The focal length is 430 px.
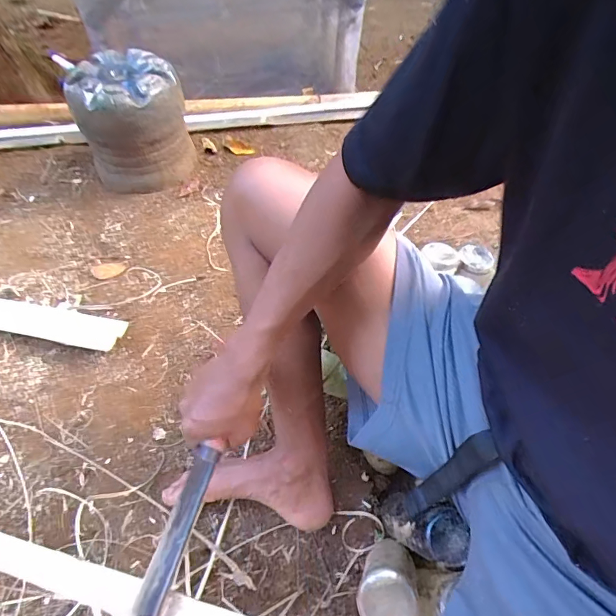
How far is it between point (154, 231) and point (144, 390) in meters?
0.421

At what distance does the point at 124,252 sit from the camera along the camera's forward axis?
0.971 m

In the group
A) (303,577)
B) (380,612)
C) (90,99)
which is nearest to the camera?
(380,612)

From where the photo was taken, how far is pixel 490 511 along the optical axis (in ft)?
1.219

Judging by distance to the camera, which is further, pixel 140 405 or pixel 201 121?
pixel 201 121

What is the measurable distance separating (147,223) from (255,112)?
53.3 centimetres

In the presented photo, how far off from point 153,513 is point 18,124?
1281mm

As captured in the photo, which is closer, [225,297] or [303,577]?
[303,577]

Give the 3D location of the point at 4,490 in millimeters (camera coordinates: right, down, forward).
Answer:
(-461, 277, 649)

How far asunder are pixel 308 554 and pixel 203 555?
0.481 feet

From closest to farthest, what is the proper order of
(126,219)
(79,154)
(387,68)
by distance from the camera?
(126,219) → (79,154) → (387,68)

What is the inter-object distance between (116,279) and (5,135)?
758mm

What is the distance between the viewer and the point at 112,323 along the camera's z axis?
0.813 meters

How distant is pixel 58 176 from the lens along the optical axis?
1.148 meters

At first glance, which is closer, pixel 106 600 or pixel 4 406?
pixel 106 600

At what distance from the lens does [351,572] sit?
58.1 centimetres

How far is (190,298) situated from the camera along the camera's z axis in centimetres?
88.0

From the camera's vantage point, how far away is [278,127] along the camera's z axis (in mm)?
1263

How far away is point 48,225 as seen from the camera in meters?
1.026

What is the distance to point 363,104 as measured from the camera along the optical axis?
1309mm

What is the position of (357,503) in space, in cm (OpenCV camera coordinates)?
(7.1, 28.3, 61.7)

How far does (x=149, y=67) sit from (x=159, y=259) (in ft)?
1.453

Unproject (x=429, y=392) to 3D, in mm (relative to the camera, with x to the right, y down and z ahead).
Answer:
(123, 86, 433)
